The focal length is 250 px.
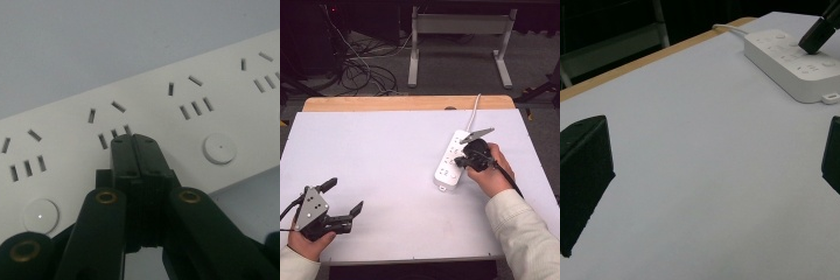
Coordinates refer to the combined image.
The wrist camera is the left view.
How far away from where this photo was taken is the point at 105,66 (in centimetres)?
16.8

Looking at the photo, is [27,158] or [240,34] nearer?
[27,158]

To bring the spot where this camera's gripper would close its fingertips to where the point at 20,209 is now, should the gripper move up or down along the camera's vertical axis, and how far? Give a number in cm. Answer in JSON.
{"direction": "down", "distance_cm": 2.3}

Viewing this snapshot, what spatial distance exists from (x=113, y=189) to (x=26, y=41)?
145 mm

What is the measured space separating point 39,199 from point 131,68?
105 millimetres

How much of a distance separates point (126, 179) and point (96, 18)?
15.1 cm

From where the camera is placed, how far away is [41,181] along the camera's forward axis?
105 millimetres

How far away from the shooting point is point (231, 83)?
5.32 inches

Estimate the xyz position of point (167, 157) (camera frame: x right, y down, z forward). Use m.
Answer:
(0.012, 0.008, 0.117)

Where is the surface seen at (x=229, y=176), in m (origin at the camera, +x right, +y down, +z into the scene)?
(0.038, 0.016, 0.117)

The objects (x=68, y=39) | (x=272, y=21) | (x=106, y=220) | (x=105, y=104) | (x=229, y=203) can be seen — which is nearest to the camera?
(x=106, y=220)

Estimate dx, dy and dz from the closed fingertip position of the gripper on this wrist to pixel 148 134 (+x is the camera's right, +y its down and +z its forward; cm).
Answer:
(1.1, -0.9, 0.7)

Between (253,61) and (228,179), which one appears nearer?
(228,179)

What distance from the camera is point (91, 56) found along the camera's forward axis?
0.169 meters

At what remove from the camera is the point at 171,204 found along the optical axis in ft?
0.222

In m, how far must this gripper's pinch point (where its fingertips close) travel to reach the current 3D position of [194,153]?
0.032

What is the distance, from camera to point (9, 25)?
0.561ft

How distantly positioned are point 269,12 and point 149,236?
19.8cm

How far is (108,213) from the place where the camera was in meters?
0.063

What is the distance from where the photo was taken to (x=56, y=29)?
0.174m

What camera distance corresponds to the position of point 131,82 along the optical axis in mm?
129

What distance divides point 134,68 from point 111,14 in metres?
0.050

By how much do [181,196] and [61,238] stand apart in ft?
0.110

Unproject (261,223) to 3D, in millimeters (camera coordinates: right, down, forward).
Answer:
(64, 44, 144)

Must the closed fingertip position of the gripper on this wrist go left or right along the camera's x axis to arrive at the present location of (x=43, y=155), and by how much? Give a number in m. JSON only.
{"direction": "left", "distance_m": 0.036}

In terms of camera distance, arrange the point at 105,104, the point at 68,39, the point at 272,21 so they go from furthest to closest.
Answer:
the point at 272,21 > the point at 68,39 > the point at 105,104

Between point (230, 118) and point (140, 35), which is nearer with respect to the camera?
point (230, 118)
